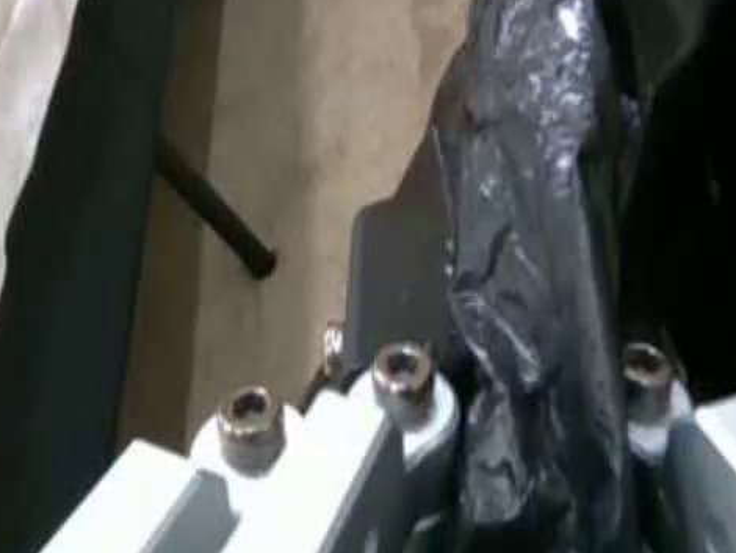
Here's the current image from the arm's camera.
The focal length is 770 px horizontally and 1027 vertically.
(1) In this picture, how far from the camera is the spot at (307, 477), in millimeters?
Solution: 85 mm.
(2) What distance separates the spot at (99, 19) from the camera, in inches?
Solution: 25.2 in.
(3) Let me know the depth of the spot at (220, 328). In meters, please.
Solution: 0.831 m.
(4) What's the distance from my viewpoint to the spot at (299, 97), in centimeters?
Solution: 93.1 cm.
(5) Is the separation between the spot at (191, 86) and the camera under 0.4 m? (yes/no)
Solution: No.
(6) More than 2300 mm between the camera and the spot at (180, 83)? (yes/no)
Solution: No.
